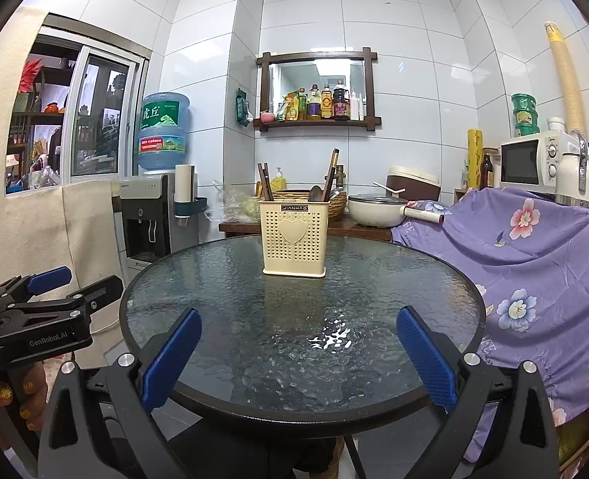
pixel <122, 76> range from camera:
85.7 centimetres
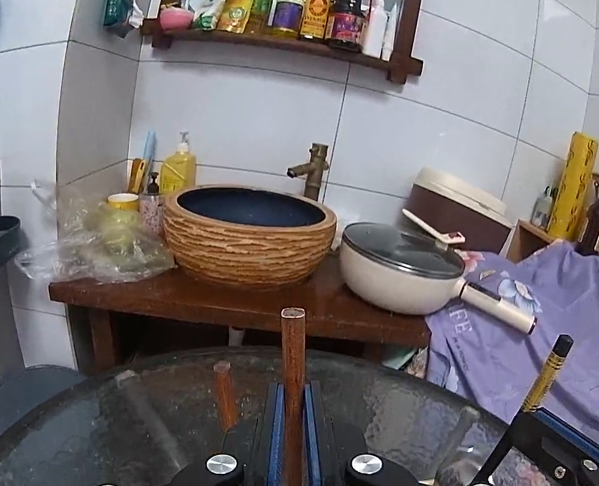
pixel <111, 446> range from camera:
33.9 centimetres
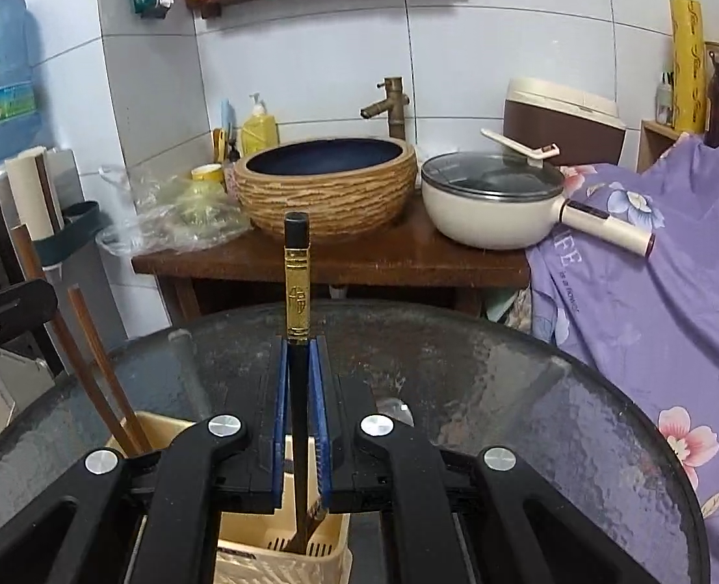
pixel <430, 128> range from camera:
99.0 centimetres
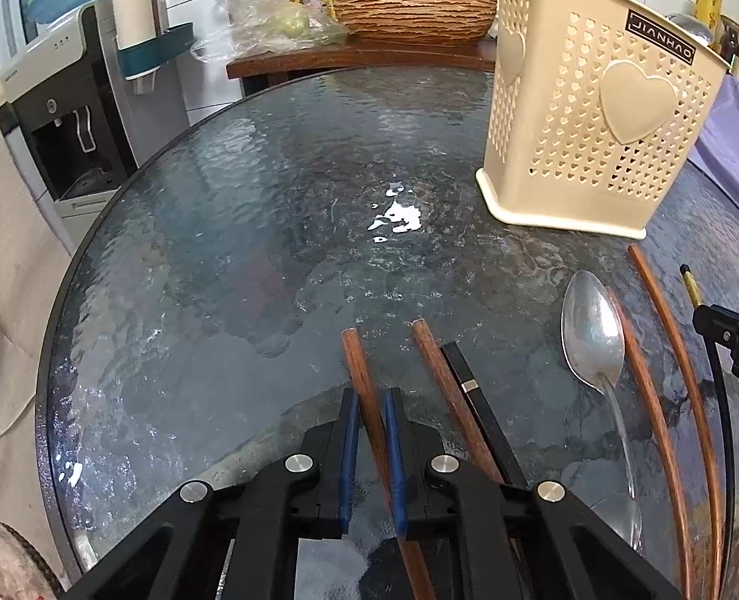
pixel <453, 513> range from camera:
6.2 centimetres
